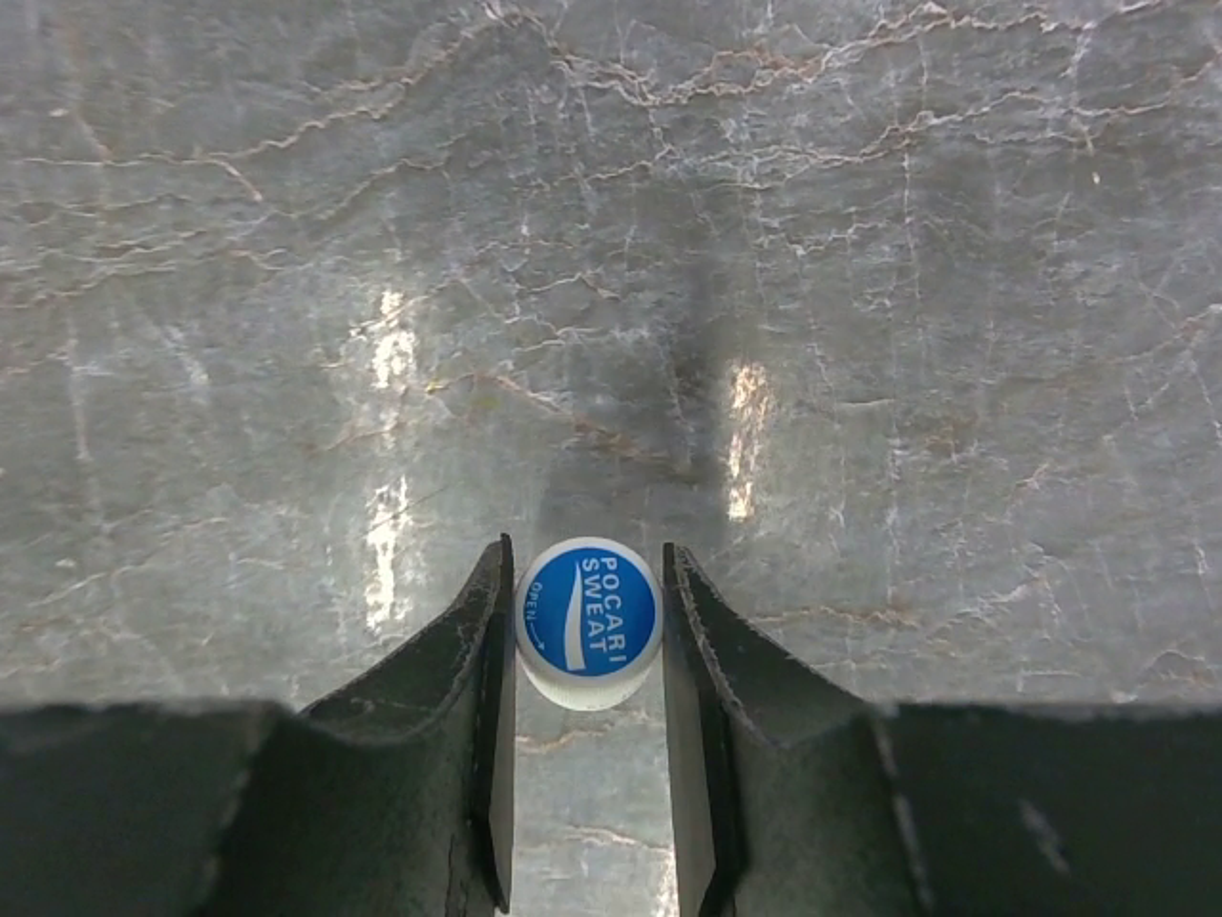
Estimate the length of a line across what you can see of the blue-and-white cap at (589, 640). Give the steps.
Actual size: about 3.2 cm
Edges: (589, 537), (589, 709)
Size in the image = 709 - 537 = 172 px
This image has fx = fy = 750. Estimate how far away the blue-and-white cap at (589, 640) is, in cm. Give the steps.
Distance from the camera = focal length * actual size / size in the image = 750 * 3.2 / 172 = 14.0 cm
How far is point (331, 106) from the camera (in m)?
0.15
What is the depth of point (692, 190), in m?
0.15
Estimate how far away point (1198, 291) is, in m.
0.15
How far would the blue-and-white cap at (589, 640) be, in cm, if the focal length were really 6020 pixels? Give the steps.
Distance from the camera = focal length * actual size / size in the image = 6020 * 3.2 / 172 = 112.0 cm
